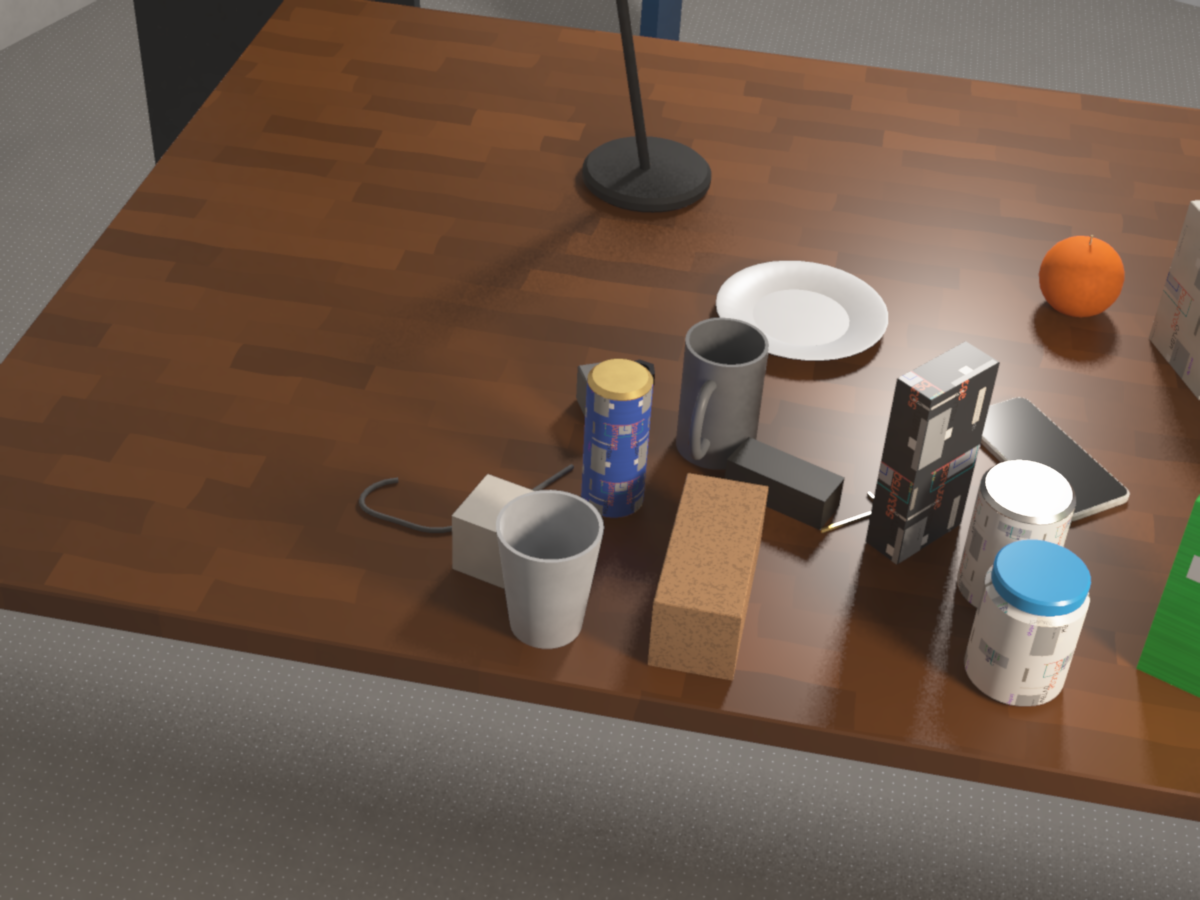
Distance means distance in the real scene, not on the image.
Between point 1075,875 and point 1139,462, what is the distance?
0.954 meters

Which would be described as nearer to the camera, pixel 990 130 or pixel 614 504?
pixel 614 504

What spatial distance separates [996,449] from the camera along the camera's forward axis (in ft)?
5.056

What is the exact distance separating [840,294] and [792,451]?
9.74 inches

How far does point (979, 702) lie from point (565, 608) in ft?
1.059

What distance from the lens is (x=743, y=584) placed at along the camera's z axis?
1.305 meters

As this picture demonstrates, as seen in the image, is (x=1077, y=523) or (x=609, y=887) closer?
(x=1077, y=523)

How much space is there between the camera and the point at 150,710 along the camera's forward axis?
8.058 ft

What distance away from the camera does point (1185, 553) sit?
1.268 metres

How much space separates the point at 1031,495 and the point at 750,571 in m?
0.227

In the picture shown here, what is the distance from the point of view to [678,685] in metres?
1.316

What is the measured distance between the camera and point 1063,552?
128.6 centimetres

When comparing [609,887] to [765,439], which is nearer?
[765,439]

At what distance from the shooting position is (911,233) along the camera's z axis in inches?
71.91

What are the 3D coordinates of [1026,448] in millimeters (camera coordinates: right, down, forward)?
(380, -1, 1543)

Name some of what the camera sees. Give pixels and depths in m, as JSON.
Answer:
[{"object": "box", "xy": [930, 450], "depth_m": 1.362}, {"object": "cup", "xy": [544, 584], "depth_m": 1.283}]

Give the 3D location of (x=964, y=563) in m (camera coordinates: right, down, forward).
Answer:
(0.292, 0.091, 1.389)

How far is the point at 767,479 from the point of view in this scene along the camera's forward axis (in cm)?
146.1
